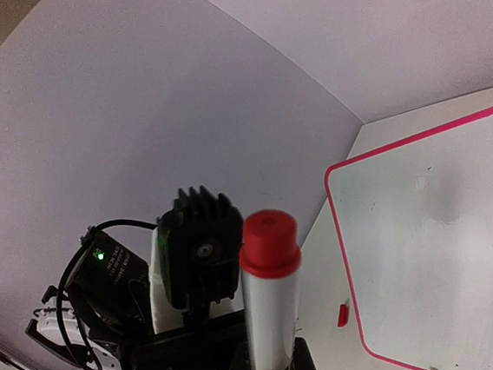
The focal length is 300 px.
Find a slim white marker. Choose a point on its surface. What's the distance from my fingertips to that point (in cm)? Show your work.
Where the fingertips would meet: at (270, 354), depth ≈ 9.3 cm
Slim white marker: at (267, 292), depth ≈ 5.3 cm
Ahead = object depth - fingertip depth = 5.3 - 9.3 = -4.0 cm
Right of the fingertips ≈ 0.0 cm
Down from the fingertips ≈ -3.5 cm
Distance = sqrt(ahead^2 + right^2 + down^2) = sqrt((-4.0)^2 + 0.0^2 + (-3.5)^2) = 5.3 cm
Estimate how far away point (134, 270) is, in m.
0.204
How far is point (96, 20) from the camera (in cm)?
56.4
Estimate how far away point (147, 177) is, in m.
0.631
